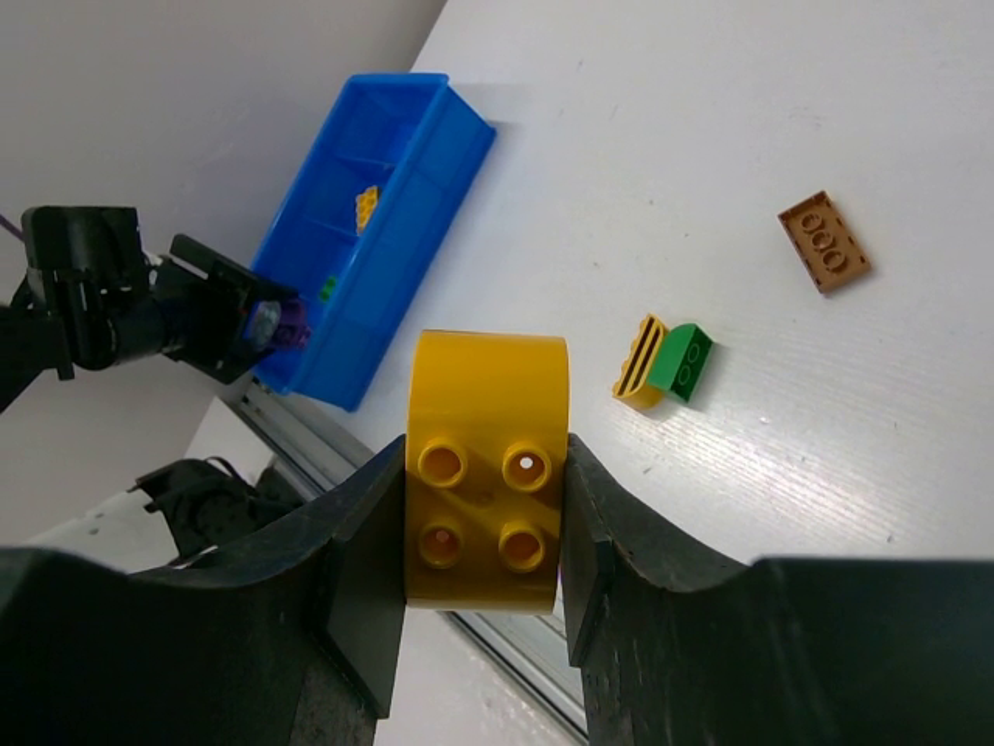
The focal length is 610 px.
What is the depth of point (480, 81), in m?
0.689
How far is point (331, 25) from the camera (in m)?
0.771
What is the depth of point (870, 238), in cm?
37.4
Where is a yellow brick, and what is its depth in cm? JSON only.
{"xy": [485, 468], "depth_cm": 12.3}
